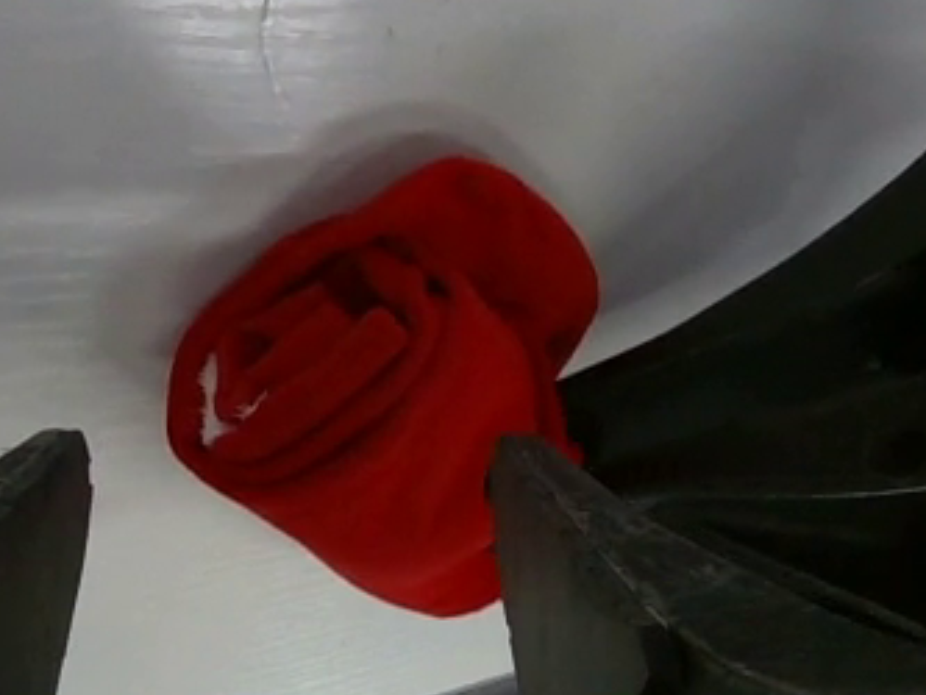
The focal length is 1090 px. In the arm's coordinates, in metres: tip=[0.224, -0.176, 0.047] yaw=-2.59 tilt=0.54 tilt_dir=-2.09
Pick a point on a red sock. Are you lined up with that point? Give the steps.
Red sock: pixel (351, 382)
Going straight down, the gripper lands at: (178, 298)
Error right in the image ≈ 0.019 m
Error up in the image ≈ -0.007 m
Image right, in the arm's axes = (cos(yaw), sin(yaw)) = (cos(-2.59), sin(-2.59)) = (-0.852, -0.524)
Image up, in the arm's axes = (-sin(yaw), cos(yaw)) = (0.524, -0.852)
Move = error right × image right + error up × image up = 0.019 × (-0.852, -0.524) + (-0.007) × (0.524, -0.852) = (-0.020, -0.004) m
New position = tip + move = (0.224, -0.176) + (-0.020, -0.004) = (0.204, -0.180) m
Distance to move = √((-0.020)² + (-0.004)²) = 0.02040 m
Lined up (within 0.02 m)? 0.02040 ≥ 0.02, so no
